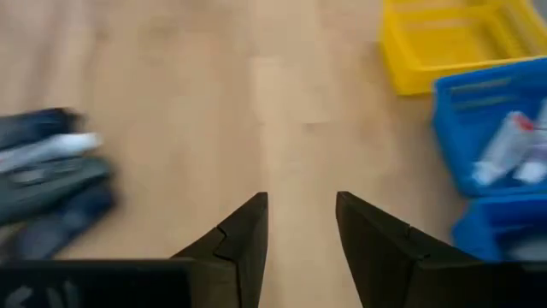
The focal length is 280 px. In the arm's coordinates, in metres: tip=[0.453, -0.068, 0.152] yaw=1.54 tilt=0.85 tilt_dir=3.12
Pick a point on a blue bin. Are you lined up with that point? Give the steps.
Blue bin: at (498, 215)
Going straight down, the gripper lands at: (289, 258)
Gap right in the image ~ 0.161 m
Gap up in the image ~ 0.026 m
Image right, in the arm's axes = (cos(yaw), sin(yaw)) = (cos(1.54), sin(1.54)) = (0.031, 1.000)
Image up, in the arm's axes = (-sin(yaw), cos(yaw)) = (-1.000, 0.031)
Move = gap right * image right + gap up * image up = 0.161 * (0.031, 1.000) + 0.026 * (-1.000, 0.031) = (-0.021, 0.162) m
New position = tip + move = (0.453, -0.068) + (-0.021, 0.162) = (0.432, 0.094) m
Length of the move = sqrt((-0.021)**2 + 0.162**2) = 0.163 m
Lined up (within 0.02 m)? 0.163 >= 0.02, so no
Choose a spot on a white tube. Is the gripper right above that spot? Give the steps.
White tube: at (504, 154)
Going straight down, the gripper lands at: (289, 258)
Gap right in the image ~ 0.203 m
Gap up in the image ~ 0.089 m
Image right, in the arm's axes = (cos(yaw), sin(yaw)) = (cos(1.54), sin(1.54)) = (0.031, 1.000)
Image up, in the arm's axes = (-sin(yaw), cos(yaw)) = (-1.000, 0.031)
Move = gap right * image right + gap up * image up = 0.203 * (0.031, 1.000) + 0.089 * (-1.000, 0.031) = (-0.083, 0.206) m
New position = tip + move = (0.453, -0.068) + (-0.083, 0.206) = (0.370, 0.138) m
Length of the move = sqrt((-0.083)**2 + 0.206**2) = 0.222 m
Lined up (within 0.02 m)? 0.222 >= 0.02, so no
